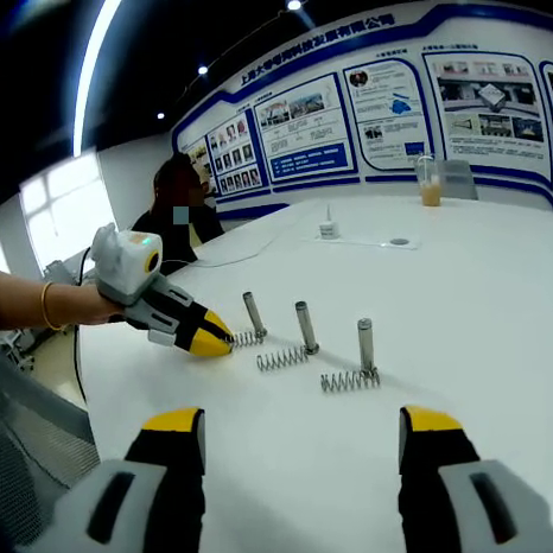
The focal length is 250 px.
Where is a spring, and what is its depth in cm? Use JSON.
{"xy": [290, 356], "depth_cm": 25.7}
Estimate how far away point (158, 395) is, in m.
0.23
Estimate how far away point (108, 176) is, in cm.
305.5
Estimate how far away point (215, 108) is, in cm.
270.2
